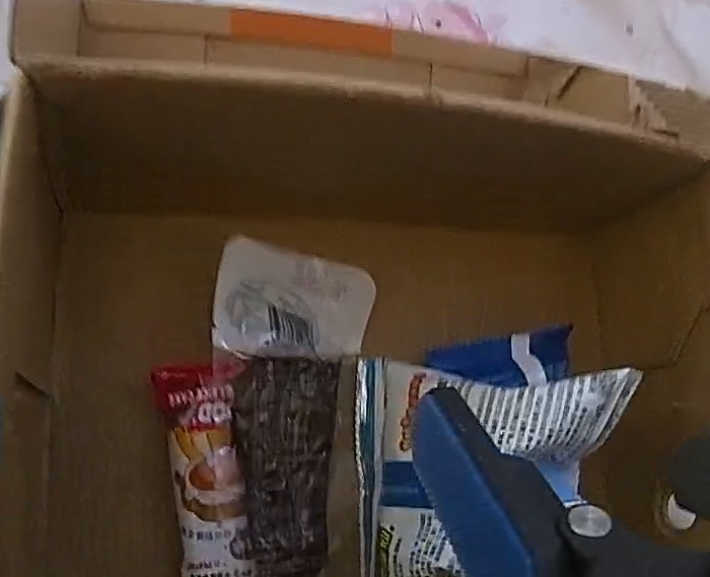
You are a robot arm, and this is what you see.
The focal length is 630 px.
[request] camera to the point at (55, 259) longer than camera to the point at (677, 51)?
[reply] No.
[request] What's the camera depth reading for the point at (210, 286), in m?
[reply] 0.253
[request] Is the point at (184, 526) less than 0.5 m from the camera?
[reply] Yes.
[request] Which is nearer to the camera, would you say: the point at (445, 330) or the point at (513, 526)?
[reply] point at (513, 526)
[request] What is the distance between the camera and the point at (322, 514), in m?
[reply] 0.233
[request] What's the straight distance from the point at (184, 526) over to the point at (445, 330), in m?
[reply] 0.143
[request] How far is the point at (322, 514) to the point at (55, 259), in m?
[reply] 0.145
